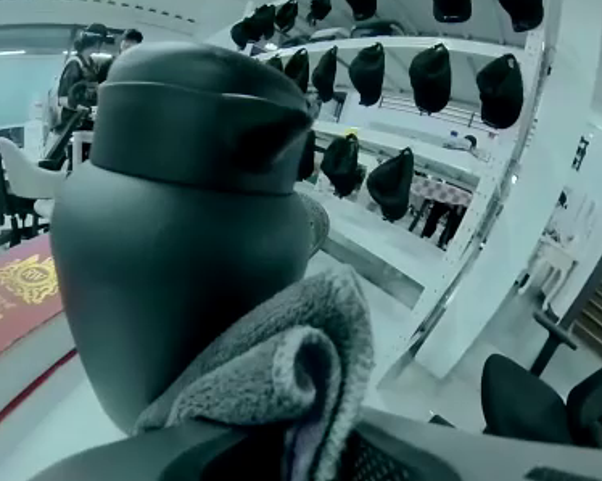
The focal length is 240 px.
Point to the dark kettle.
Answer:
(190, 230)

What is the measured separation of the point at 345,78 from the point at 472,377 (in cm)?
210.3

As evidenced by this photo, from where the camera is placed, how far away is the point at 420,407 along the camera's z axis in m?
0.94

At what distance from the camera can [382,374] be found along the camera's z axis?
0.98 m

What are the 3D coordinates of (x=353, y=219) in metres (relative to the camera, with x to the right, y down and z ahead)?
(0.261, -0.108, 1.211)

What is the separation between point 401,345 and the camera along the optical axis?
0.92 metres

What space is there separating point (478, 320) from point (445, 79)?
1109mm

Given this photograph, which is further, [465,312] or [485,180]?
[465,312]

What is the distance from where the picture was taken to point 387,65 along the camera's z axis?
1092 mm

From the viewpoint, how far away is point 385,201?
878mm

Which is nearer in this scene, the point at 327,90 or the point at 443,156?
the point at 443,156

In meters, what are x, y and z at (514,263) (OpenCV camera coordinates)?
(1.035, 0.070, 0.960)

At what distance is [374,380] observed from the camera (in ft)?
3.26

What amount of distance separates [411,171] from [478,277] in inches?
27.06

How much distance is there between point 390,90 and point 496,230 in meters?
1.11

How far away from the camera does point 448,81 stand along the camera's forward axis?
2.314 ft

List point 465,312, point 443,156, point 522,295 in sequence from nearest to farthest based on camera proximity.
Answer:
1. point 443,156
2. point 465,312
3. point 522,295

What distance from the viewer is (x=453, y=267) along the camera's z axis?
769 millimetres
